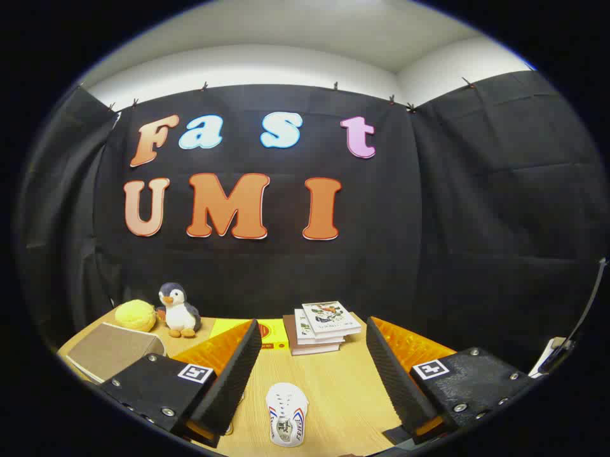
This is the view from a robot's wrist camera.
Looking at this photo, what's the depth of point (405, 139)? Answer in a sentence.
Measured from the camera, point (405, 139) is 103.2 cm away.
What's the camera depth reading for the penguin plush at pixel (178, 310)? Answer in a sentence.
Along the camera's viewing axis, the penguin plush at pixel (178, 310) is 58.8 cm out.
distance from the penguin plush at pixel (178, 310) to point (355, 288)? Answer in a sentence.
A straight line from the penguin plush at pixel (178, 310) to point (355, 288) would be 78.9 cm long.
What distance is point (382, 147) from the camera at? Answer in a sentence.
Point (382, 147) appears at a camera distance of 100.6 cm.
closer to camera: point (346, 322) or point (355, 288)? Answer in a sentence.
Checking point (346, 322) against point (355, 288), the one with less depth is point (346, 322).
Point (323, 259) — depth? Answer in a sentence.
The camera sees point (323, 259) at a depth of 94.2 cm.
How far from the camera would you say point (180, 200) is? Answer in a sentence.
From the lens, point (180, 200) is about 85.2 cm away.
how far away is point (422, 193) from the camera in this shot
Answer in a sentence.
The scene depth at point (422, 193) is 104.2 cm.
